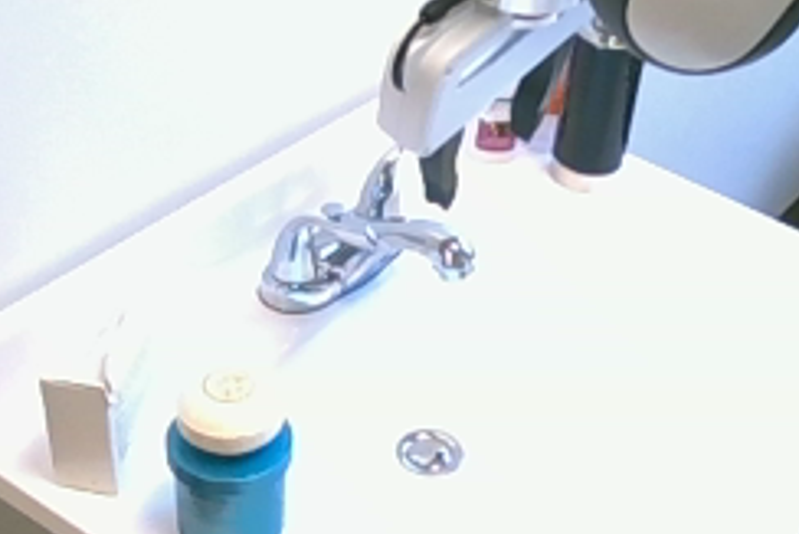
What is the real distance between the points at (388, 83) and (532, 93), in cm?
16.9
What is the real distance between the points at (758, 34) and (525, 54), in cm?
21.4
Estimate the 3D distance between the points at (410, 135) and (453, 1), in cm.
7.9
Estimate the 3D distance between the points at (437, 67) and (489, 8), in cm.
5.0
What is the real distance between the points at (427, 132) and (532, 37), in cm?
9.4
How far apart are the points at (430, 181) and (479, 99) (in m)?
0.094
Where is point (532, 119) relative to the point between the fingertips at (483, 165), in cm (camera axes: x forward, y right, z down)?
-0.1, 3.3, -3.1
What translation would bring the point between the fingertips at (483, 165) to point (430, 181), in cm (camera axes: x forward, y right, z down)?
-4.1, -3.3, 1.9
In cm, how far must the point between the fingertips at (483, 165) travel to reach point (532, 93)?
5.8
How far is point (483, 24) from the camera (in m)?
0.702
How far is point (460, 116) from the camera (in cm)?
74.5
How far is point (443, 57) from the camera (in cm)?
68.9
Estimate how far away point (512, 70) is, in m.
0.765
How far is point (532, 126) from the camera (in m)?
0.880
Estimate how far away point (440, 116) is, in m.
0.722
